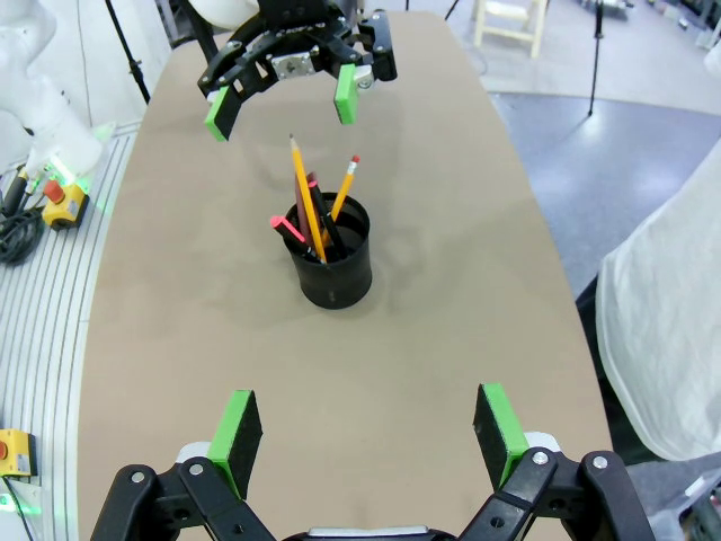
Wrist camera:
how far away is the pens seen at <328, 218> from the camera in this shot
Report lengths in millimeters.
approx. 381 millimeters

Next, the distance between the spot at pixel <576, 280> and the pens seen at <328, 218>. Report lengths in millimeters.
approx. 1419 millimeters

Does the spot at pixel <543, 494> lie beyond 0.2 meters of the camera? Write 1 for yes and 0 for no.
0

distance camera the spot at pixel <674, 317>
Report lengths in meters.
approx. 0.383 meters

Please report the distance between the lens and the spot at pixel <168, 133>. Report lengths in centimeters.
approx. 60.2 centimeters

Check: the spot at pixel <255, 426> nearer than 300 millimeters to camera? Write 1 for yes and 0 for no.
1

